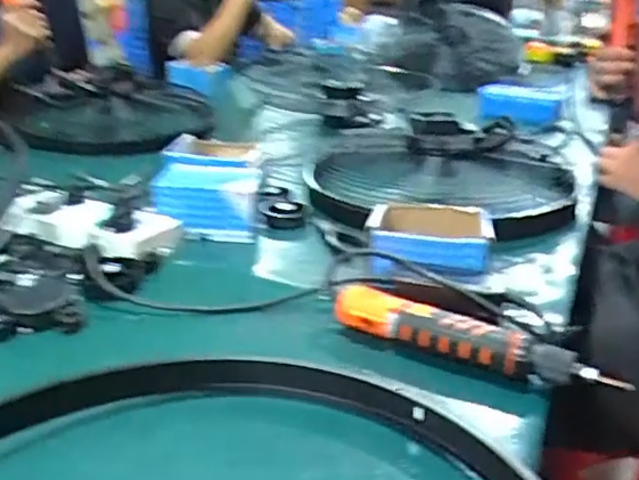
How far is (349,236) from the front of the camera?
849mm

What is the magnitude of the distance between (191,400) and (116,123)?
959mm

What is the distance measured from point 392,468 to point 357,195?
0.520 metres

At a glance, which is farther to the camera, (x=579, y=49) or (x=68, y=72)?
(x=579, y=49)

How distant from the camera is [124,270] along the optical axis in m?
0.725

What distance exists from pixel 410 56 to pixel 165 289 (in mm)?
1470

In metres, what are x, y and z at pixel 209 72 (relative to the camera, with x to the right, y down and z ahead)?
(-0.296, -0.450, 1.705)

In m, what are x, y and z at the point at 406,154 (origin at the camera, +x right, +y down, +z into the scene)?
(0.137, -0.135, 0.998)

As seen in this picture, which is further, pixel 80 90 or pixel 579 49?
pixel 579 49

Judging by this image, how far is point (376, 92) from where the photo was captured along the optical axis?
1.535 metres

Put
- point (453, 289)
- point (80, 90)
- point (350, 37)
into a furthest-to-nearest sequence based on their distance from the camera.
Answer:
1. point (350, 37)
2. point (80, 90)
3. point (453, 289)

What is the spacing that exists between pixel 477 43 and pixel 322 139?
3.224 feet

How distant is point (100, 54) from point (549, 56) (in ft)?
5.861

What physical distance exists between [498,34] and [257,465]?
1978mm

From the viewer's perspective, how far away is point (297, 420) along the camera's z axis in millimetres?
528

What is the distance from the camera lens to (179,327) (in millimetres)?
652

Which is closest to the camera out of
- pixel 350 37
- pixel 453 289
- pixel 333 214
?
pixel 453 289

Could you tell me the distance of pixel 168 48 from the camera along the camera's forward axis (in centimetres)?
202.4

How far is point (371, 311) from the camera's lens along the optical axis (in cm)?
61.8

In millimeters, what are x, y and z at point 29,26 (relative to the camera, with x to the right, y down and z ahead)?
(-653, -479, 1430)

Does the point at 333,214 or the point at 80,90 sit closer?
the point at 333,214

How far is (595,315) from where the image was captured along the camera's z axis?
92.8 cm

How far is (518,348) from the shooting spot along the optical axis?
1.814 feet
